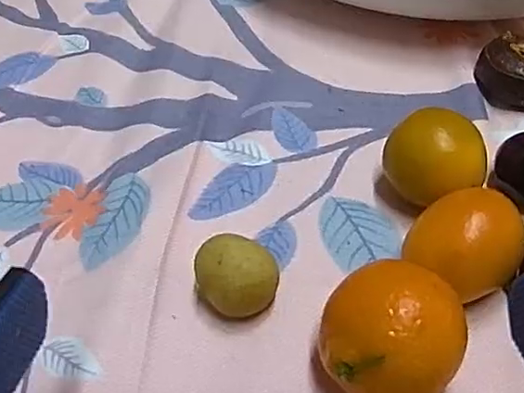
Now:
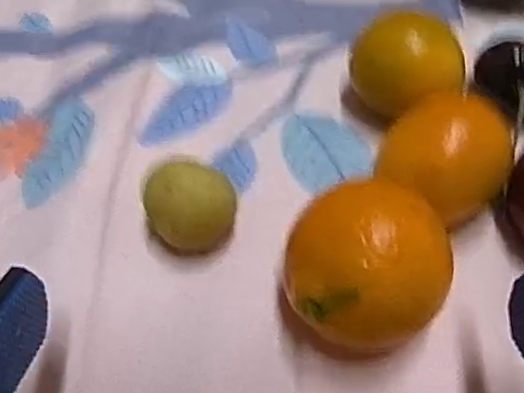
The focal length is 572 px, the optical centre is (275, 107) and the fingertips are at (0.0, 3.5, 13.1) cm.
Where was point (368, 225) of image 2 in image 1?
[396, 300]
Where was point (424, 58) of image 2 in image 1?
[450, 153]
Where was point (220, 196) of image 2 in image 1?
[265, 270]
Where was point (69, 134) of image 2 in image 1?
[125, 205]
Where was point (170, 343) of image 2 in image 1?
out of view
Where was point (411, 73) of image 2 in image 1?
[438, 167]
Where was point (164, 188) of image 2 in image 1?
[215, 260]
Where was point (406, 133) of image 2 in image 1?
[432, 221]
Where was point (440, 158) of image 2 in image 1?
[461, 244]
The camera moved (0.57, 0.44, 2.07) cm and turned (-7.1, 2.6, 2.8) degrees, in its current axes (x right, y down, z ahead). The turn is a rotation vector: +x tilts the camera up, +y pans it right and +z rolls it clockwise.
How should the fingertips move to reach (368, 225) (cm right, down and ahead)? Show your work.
In image 1: (396, 300)
Lens distortion: too large to triangulate
Estimated depth ≈ 11.9 cm
Right of the camera = (x − centre x) × depth / focal length = (368 − 275) × 11.9 / 572 = 1.9 cm
Down from the camera = (y − centre y) × depth / focal length = (225 − 107) × 11.9 / 572 = 2.5 cm
Offset = (right, down, depth) − fingertips = (1.9, 2.5, 11.9) − (0.0, 3.5, 13.1) = (1.9, -1.0, -1.2) cm
If I closed now, would that point be between the fingertips? maybe
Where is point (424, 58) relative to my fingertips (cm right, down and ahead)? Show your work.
In image 1: (450, 153)
Lens distortion: too large to triangulate
Estimated depth ≈ 16.4 cm
Right of the camera = (x − centre x) × depth / focal length = (424 − 275) × 16.4 / 572 = 4.3 cm
Down from the camera = (y − centre y) × depth / focal length = (58 − 107) × 16.4 / 572 = -1.4 cm
Offset = (right, down, depth) − fingertips = (4.3, -1.4, 16.4) − (0.0, 3.5, 13.1) = (4.3, -4.9, 3.3) cm
If I closed now, would that point be between the fingertips? no
